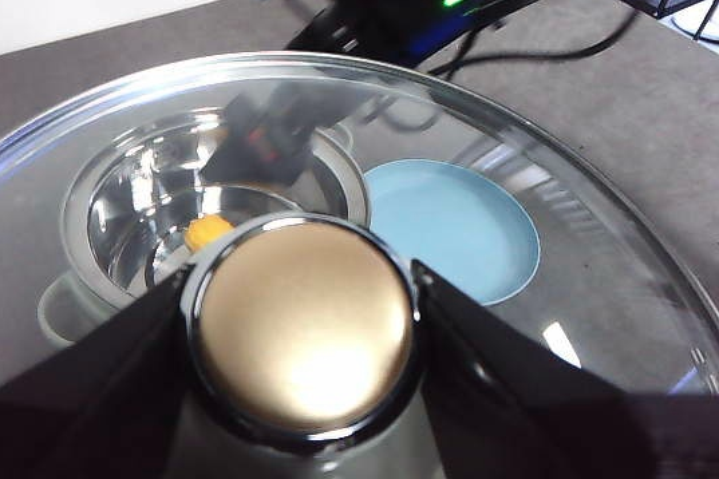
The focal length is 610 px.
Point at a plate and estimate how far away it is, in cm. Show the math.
Position in the image: (439, 212)
Opposite edges: (369, 171), (535, 272)
Size in the image = sqrt((535 - 369)**2 + (272 - 171)**2) = 194 px
True size ~ 20.1 cm
Distance from the camera = focal length * true size / size in the image = 610 * 20.1 / 194 = 63.2 cm
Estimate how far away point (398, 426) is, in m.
0.115
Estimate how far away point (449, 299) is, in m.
0.109
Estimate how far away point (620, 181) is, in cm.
70.5
